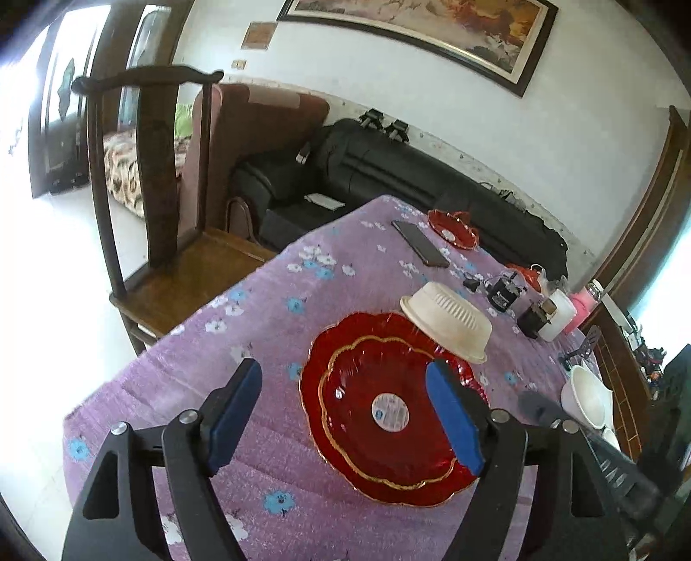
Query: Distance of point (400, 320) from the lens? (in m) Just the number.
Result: 0.294
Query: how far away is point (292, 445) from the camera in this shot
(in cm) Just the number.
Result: 18.9
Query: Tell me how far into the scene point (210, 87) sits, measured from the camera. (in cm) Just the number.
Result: 48.8
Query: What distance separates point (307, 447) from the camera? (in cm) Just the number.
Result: 19.2
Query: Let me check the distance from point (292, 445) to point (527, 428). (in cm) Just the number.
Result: 18.2
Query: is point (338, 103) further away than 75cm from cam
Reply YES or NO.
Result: YES
